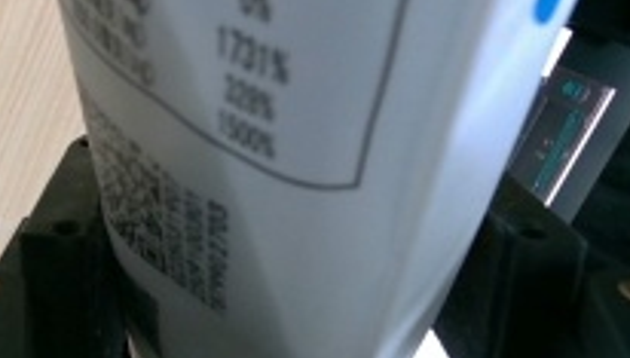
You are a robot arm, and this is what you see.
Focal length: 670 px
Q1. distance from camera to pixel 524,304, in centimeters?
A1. 8.2 centimeters

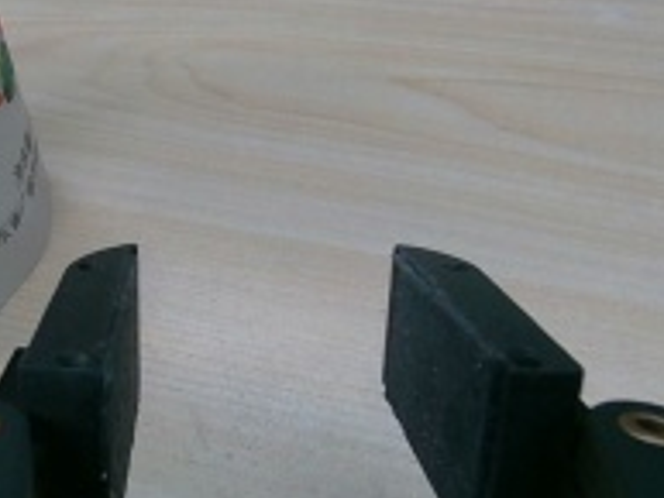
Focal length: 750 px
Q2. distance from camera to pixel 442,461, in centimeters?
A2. 8.7 centimeters

